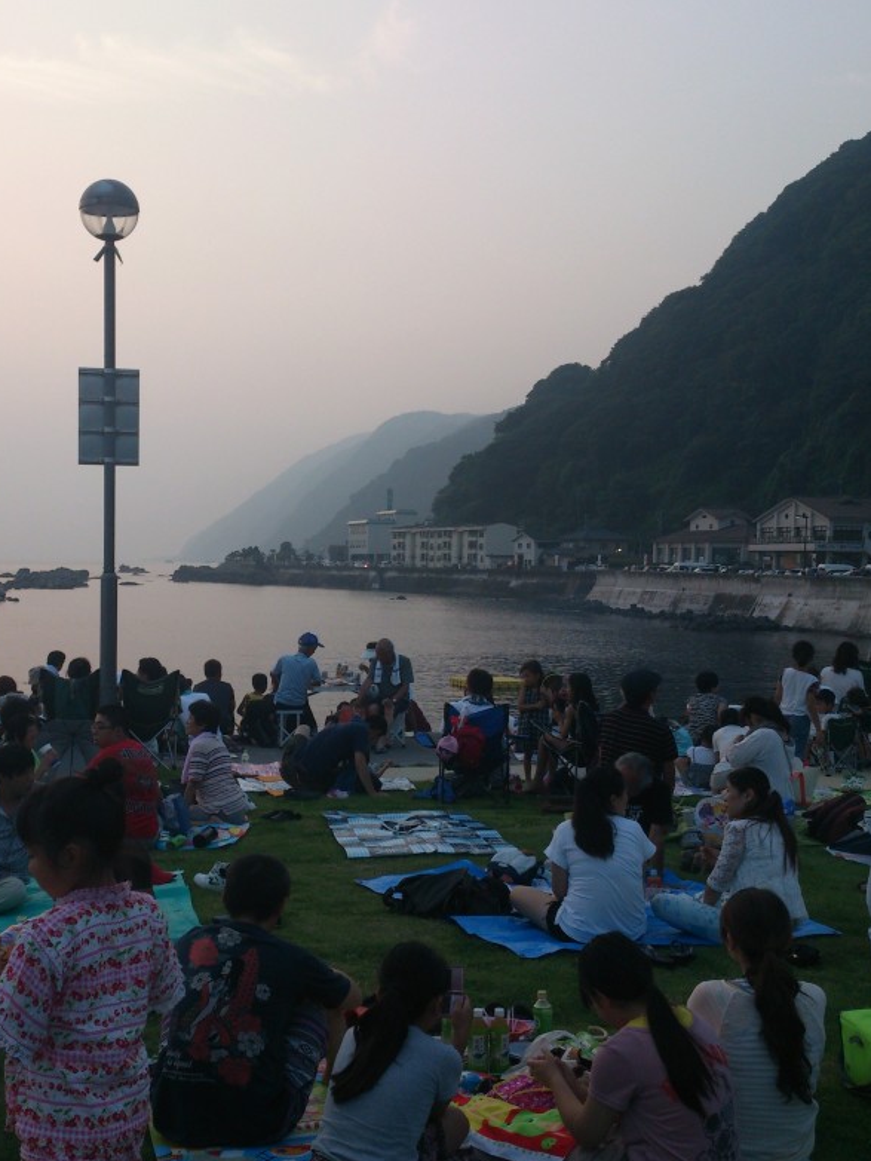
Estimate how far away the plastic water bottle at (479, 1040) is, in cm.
527.3
